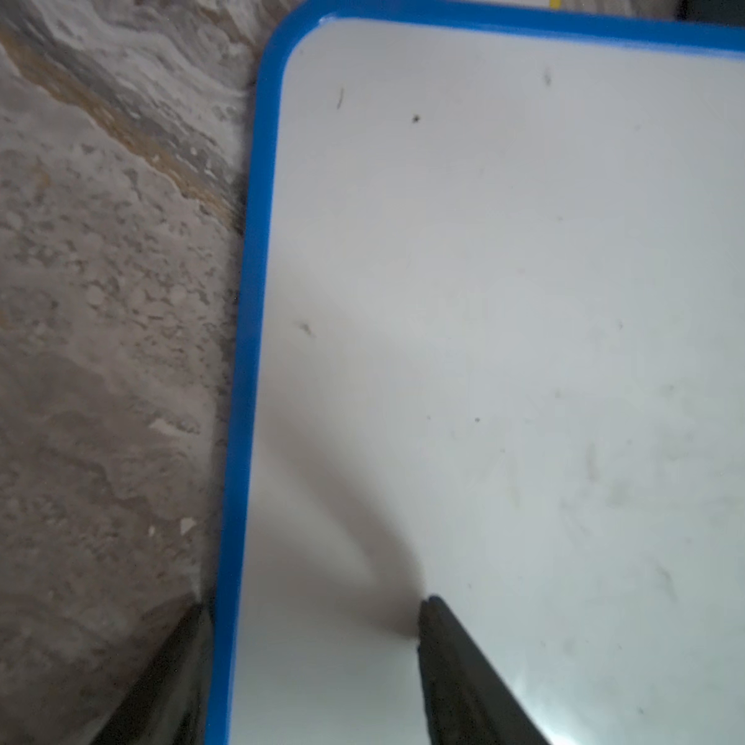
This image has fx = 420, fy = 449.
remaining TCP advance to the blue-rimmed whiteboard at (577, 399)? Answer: That'd be 2 cm.
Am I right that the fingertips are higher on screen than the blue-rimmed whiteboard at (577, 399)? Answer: No.
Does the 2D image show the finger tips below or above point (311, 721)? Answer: In the 2D image, the finger tips are above point (311, 721).
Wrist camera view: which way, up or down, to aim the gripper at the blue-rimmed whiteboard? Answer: Move up in the image.
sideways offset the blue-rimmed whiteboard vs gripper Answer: Something like 6 cm right.
